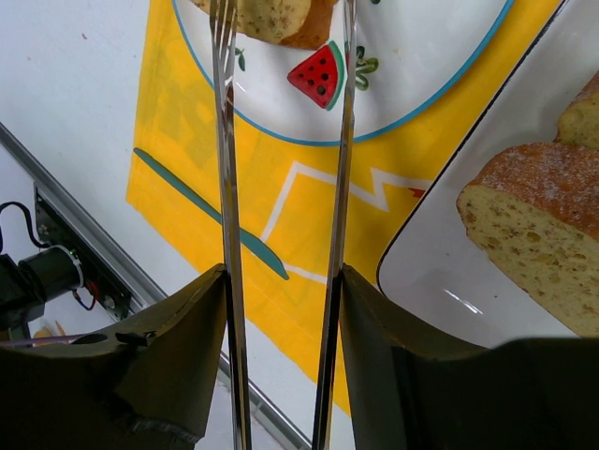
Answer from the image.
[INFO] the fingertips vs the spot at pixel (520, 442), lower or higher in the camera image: Higher
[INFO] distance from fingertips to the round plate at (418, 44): 127 millimeters
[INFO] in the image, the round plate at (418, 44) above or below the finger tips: Above
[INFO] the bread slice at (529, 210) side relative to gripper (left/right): Right
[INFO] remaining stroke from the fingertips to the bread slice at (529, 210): 10 millimeters
